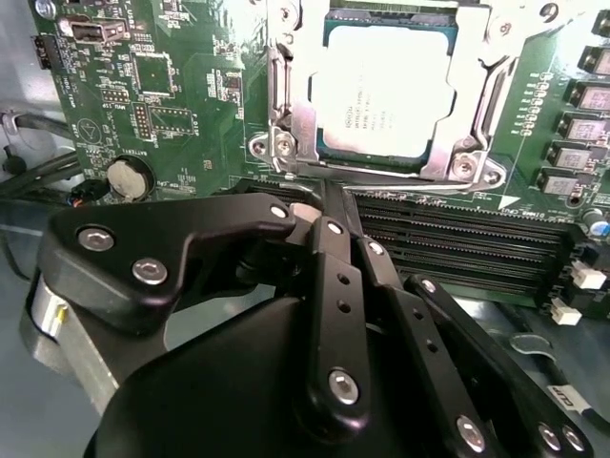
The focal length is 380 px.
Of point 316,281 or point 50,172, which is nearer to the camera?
point 316,281

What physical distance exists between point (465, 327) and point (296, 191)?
8.9cm

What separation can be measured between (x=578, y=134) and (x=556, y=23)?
1.42 inches

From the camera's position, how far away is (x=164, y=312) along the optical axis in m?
0.071

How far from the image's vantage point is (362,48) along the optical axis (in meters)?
0.125

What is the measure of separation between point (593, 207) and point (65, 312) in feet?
0.574

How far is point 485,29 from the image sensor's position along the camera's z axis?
11.7cm

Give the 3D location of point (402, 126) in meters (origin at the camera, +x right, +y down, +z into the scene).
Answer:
(0.036, -0.036, 0.137)

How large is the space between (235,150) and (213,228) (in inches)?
3.11

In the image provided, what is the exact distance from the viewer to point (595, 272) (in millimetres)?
140

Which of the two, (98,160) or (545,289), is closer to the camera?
(545,289)

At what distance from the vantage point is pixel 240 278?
112mm

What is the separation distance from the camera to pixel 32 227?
216mm

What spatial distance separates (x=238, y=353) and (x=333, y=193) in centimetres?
8.9

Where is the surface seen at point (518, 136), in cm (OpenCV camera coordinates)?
(7.8, -3.2, 13.6)

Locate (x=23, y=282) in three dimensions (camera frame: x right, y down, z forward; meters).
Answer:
(-0.136, 0.027, 0.180)

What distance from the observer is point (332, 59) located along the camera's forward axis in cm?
13.0

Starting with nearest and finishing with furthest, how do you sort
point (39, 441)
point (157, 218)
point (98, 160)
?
1. point (157, 218)
2. point (39, 441)
3. point (98, 160)

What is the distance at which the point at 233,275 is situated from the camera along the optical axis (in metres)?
0.111

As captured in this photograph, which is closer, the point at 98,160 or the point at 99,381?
the point at 99,381

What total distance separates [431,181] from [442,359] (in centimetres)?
8.3

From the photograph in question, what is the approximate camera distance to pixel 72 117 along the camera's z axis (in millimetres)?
176

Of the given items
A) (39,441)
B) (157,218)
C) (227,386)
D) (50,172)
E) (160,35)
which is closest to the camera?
(227,386)
